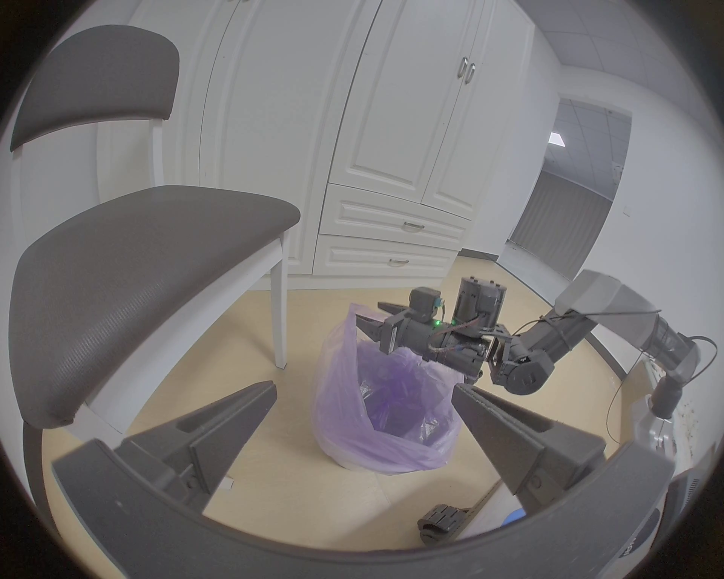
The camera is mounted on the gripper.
Please compute the straight-line distance between the spot at pixel (209,294) and the spot at pixel (318,345). [inches] Leave out the unit.
19.1
For the log: distance between the spot at pixel (301,275) and the spot at pixel (362,163)? [inches] Leave out the unit.
18.9
Distance of the spot at pixel (307,418) from camera < 30 in? (Y/N)
Y
Can you tell how far the spot at pixel (209,294) is from the camera? [inches] Leave out the unit.
6.4
